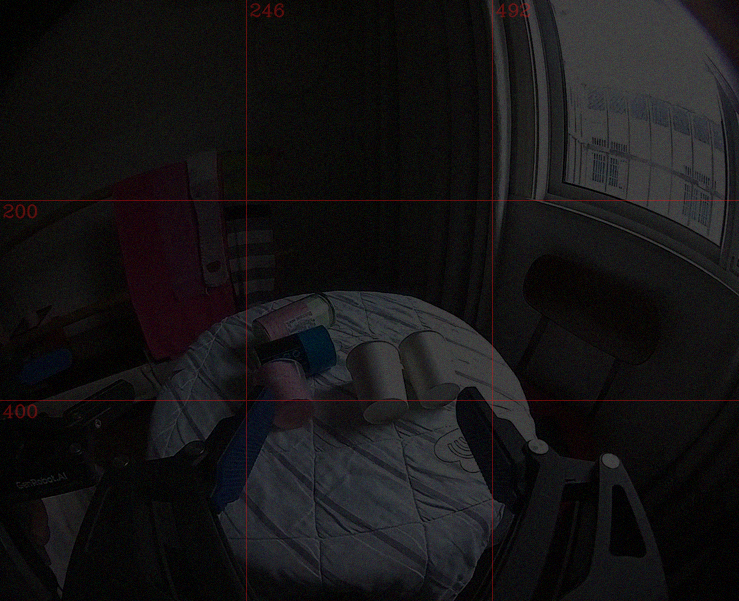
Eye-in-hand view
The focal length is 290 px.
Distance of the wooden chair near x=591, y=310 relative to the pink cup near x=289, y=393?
roughly 72.9 cm

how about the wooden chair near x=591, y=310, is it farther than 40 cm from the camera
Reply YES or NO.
YES.

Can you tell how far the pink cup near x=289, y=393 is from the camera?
30.0 cm from the camera.

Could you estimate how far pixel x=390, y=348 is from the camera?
That's 35.6 cm.

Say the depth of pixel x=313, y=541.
Somewhere near 19.5 cm.

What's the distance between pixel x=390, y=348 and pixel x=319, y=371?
Somewhere around 11.1 cm.

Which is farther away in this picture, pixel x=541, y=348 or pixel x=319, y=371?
The more distant is pixel x=541, y=348.

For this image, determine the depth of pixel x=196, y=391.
That's 36.0 cm.

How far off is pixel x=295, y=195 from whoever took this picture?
Estimated at 135.3 cm.

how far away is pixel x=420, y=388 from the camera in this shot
Close to 33.0 cm.

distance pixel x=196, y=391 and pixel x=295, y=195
Around 124.1 cm.

